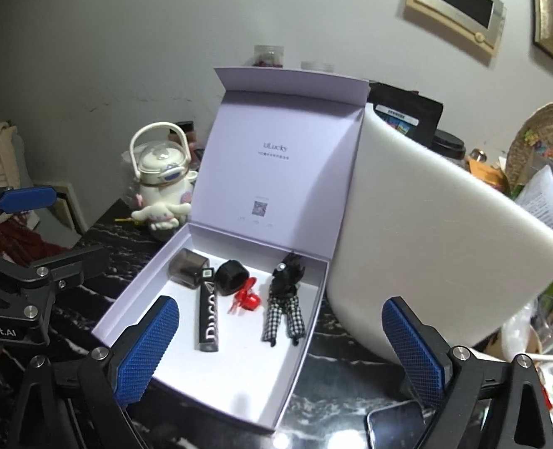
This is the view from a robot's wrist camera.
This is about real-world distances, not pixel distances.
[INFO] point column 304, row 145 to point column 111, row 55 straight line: 597 mm
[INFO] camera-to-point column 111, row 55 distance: 466 mm
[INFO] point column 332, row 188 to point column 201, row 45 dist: 436 mm
